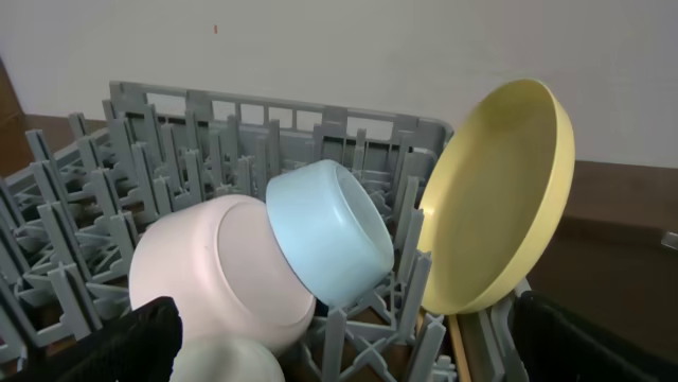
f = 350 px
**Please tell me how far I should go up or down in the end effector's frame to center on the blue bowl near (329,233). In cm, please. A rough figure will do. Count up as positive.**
-5

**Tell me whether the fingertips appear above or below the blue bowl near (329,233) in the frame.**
below

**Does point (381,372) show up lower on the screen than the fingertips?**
yes

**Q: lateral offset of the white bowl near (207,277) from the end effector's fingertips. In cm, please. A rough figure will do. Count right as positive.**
-7

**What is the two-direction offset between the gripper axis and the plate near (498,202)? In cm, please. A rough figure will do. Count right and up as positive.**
(12, -5)

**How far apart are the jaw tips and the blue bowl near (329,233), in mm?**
122

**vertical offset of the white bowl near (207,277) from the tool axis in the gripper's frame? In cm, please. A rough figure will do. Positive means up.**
-4

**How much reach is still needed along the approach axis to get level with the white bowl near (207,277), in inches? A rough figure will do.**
3

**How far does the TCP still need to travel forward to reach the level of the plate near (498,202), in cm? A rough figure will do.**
16

